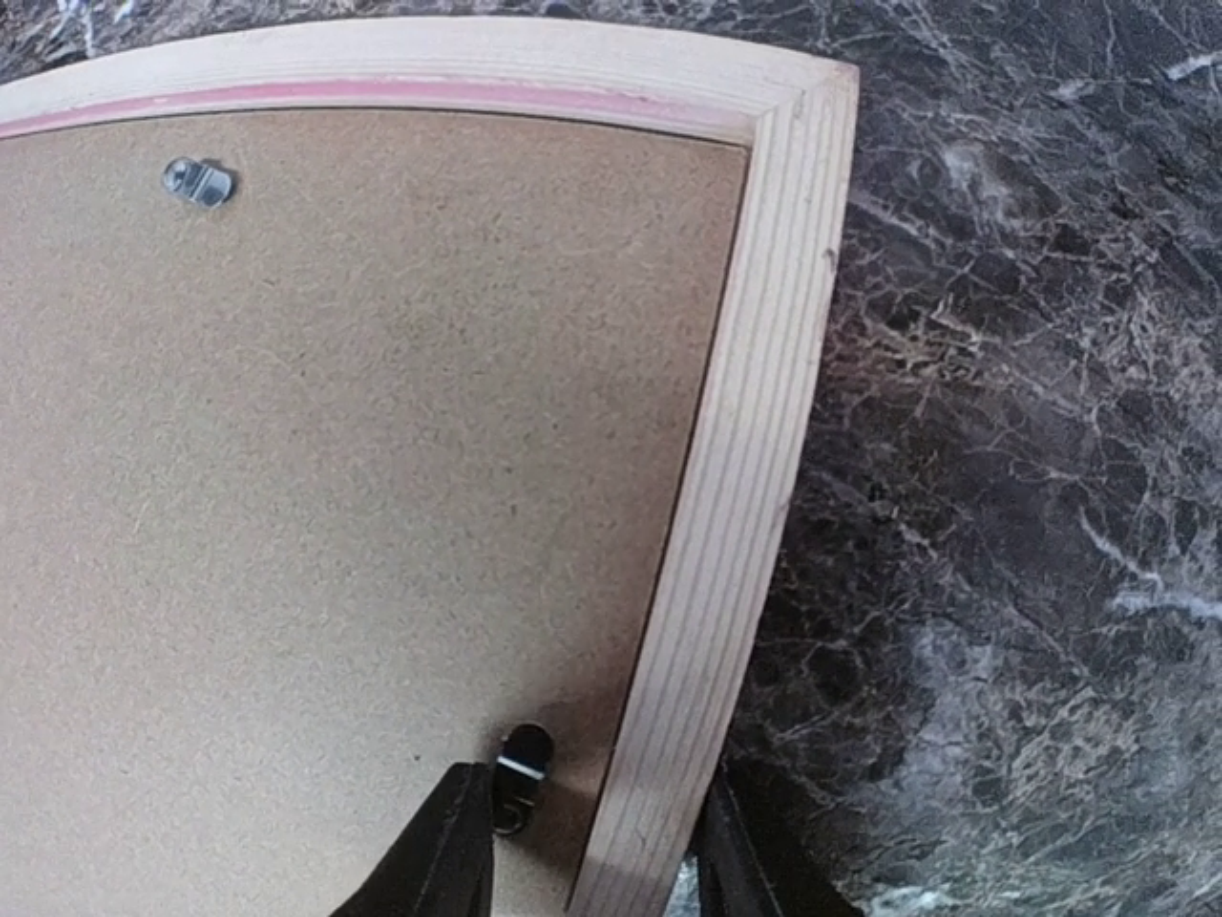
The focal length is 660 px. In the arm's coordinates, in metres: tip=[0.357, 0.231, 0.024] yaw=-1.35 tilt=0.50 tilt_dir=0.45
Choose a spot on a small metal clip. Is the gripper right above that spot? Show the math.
Small metal clip: pixel (188, 180)
Going straight down, the gripper lands at: (596, 791)
Error right in the picture: about -0.089 m
Error up in the picture: about 0.114 m
Picture right, in the arm's axes = (cos(yaw), sin(yaw)) = (cos(-1.35), sin(-1.35)) = (0.219, -0.976)
Picture up, in the arm's axes = (-sin(yaw), cos(yaw)) = (0.976, 0.219)
Move = error right * picture right + error up * picture up = -0.089 * (0.219, -0.976) + 0.114 * (0.976, 0.219) = (0.092, 0.112) m
New position = tip + move = (0.357, 0.231) + (0.092, 0.112) = (0.449, 0.343) m
Distance to move = sqrt(0.092^2 + 0.112^2) = 0.145 m
Lined up (within 0.02 m)? 0.145 >= 0.02, so no
